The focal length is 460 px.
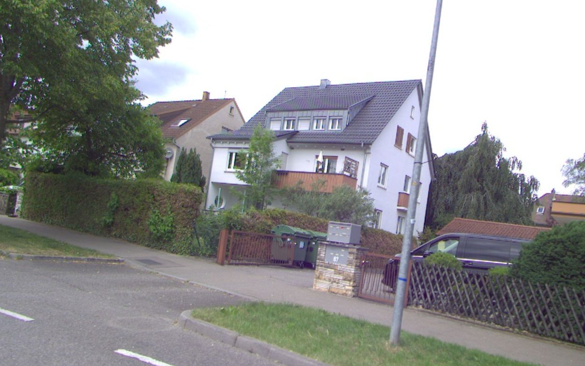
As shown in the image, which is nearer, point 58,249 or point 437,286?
point 437,286

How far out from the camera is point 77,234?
58.0ft

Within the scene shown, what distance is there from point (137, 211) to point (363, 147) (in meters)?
14.7

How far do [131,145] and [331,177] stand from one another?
1101 centimetres

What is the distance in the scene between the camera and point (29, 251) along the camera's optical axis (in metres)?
11.4

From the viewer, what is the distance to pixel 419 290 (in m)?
8.94

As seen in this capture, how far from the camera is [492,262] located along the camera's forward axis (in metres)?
10.4

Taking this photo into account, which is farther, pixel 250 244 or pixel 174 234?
pixel 250 244

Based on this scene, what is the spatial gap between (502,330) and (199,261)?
854 cm

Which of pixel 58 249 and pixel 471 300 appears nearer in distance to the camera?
pixel 471 300

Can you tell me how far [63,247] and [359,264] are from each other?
8.30 m

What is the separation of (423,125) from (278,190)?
2185 centimetres

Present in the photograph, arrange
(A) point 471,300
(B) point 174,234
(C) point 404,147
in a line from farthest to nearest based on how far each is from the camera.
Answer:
(C) point 404,147 > (B) point 174,234 > (A) point 471,300

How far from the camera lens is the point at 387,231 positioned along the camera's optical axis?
29165 mm

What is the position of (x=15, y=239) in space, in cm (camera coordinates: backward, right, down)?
(-1374, -768, 157)

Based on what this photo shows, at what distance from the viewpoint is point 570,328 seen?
7.03 metres

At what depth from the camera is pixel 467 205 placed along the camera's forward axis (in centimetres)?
3428

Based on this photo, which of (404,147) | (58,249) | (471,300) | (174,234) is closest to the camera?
(471,300)

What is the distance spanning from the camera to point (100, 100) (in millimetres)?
16894

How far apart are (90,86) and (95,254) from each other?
4.91 metres

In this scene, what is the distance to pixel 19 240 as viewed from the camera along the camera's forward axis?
1376cm

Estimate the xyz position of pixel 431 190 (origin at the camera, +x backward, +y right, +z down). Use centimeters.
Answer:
(-3745, 1160, 55)

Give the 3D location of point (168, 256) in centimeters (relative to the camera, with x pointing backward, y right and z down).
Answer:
(-1363, -355, 208)
